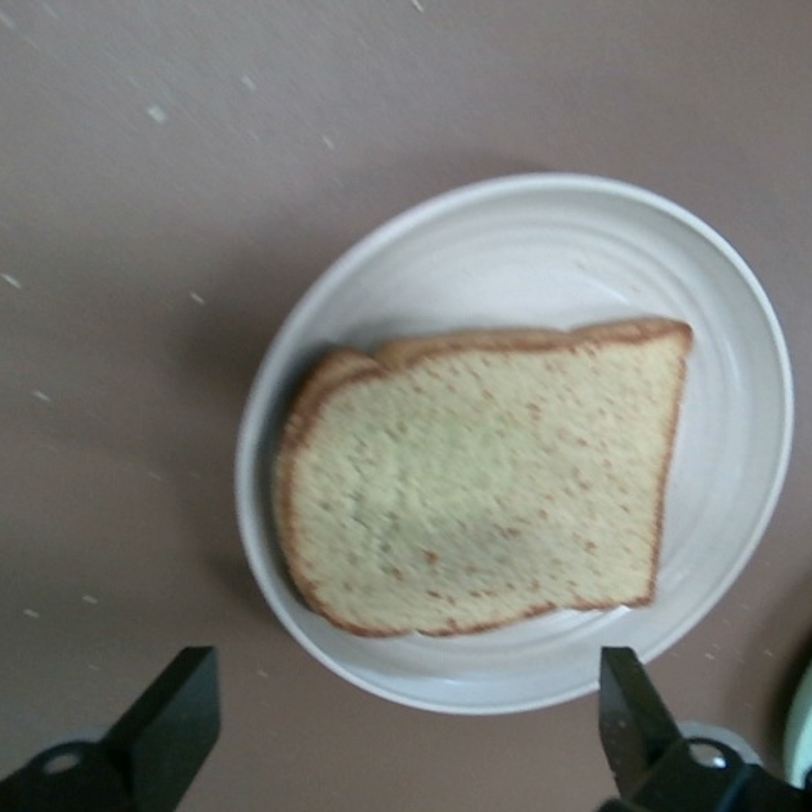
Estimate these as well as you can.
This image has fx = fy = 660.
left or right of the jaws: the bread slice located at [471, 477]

I'd say right.

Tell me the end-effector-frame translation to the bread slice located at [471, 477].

The gripper should go 0.7 inches to the right, 1.4 inches up and 2.4 inches forward.

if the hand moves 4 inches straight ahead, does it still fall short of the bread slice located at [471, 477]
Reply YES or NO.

NO

